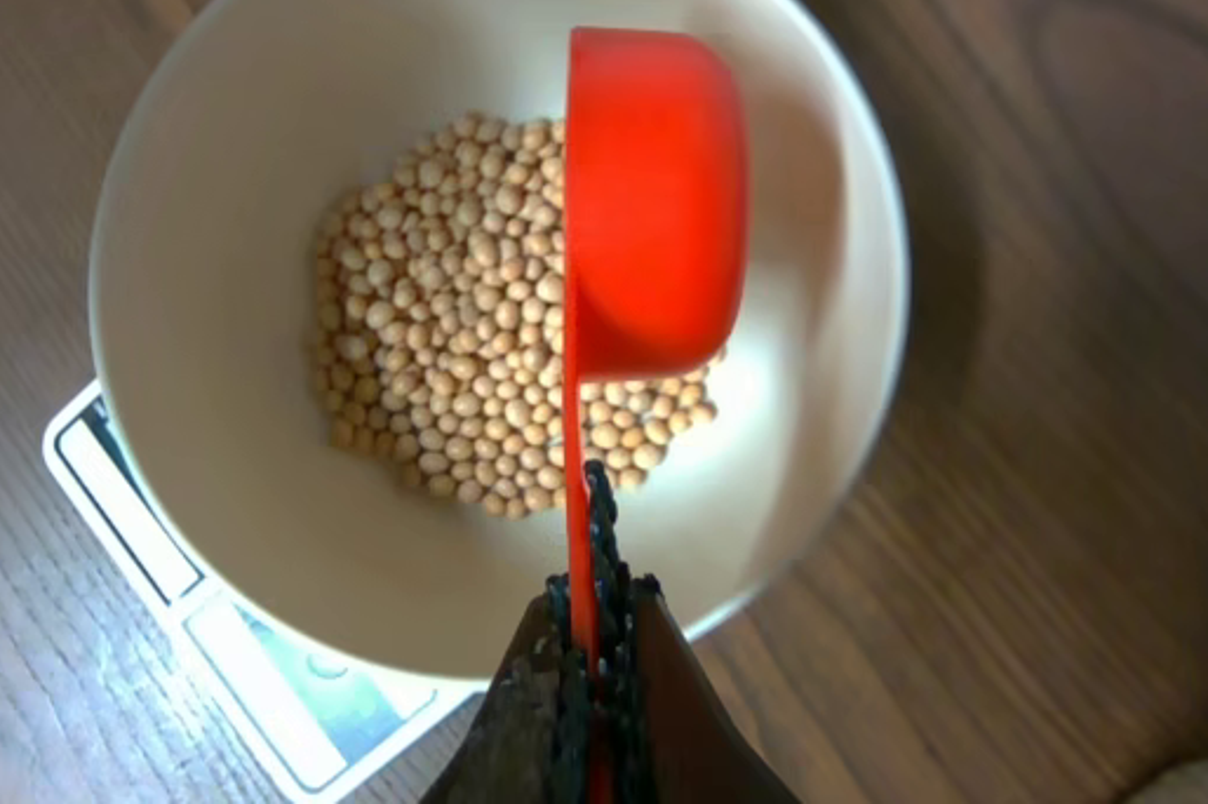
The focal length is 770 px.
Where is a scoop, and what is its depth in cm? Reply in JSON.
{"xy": [656, 142], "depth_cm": 11.1}
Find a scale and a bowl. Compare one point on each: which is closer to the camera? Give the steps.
Scale: pixel (327, 718), depth ≈ 23.2 cm
Bowl: pixel (341, 52), depth ≈ 18.9 cm
Comparison: 18.9 < 23.2
Closer: bowl
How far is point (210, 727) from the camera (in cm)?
24.8
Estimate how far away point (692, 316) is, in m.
0.12
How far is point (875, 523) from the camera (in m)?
0.25
